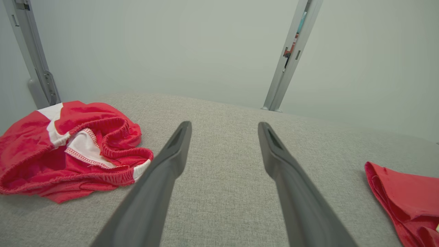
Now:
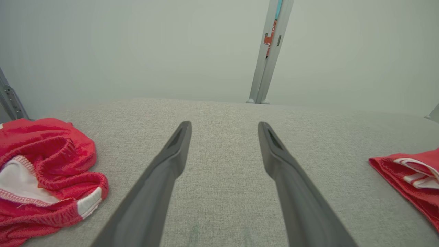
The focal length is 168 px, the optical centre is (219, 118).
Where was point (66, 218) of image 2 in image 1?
[125, 179]
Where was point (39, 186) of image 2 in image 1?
[101, 153]
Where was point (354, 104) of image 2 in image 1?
[366, 122]
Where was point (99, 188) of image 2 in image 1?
[149, 160]
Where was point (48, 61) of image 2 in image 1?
[86, 53]
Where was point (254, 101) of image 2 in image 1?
[268, 109]
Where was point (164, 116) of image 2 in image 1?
[192, 112]
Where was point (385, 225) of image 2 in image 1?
[377, 223]
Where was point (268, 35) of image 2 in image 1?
[288, 49]
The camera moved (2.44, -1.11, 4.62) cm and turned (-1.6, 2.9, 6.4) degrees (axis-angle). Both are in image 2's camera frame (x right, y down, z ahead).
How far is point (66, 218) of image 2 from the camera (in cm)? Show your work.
Same point in image 1: (125, 179)
Lens distortion: too large to triangulate
Depth ≈ 13.9 cm
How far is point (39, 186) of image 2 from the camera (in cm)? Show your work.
Same point in image 1: (101, 153)
Lens distortion: too large to triangulate
Depth ≈ 15.7 cm
